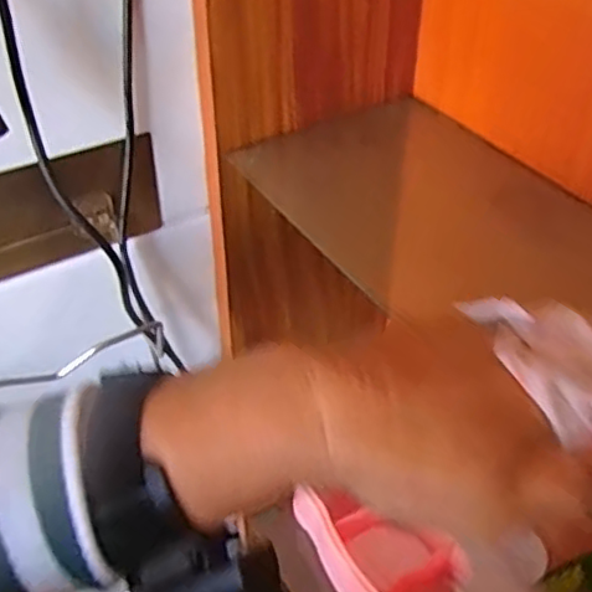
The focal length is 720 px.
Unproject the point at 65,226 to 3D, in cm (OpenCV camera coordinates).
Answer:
(-14.9, -4.6, 46.3)

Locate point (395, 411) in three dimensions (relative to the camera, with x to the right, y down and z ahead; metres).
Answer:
(0.035, 0.040, 0.261)

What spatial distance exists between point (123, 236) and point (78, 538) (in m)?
0.27

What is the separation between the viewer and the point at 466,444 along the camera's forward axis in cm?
25.7

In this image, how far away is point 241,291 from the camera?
0.55 m

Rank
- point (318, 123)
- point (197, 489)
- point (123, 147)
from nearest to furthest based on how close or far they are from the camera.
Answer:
point (197, 489)
point (123, 147)
point (318, 123)

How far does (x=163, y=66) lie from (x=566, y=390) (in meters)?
0.30

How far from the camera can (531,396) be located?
0.884 ft

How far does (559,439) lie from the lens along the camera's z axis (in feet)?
0.88

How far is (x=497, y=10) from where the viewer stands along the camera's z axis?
0.43 metres

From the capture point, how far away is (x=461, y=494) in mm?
252

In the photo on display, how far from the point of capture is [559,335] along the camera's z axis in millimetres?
291

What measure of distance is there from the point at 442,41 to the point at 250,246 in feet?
0.65

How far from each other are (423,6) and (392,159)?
4.33 inches

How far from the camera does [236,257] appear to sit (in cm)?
53.2

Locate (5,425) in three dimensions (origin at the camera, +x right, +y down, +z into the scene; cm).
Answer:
(-10.9, 4.8, 27.6)

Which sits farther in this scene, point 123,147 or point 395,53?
point 395,53

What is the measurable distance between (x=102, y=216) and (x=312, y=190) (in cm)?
14.5

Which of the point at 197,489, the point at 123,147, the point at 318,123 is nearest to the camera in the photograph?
the point at 197,489

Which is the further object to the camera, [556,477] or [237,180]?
[237,180]

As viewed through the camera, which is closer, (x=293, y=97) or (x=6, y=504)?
(x=6, y=504)

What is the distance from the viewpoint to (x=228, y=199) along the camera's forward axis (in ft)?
1.65
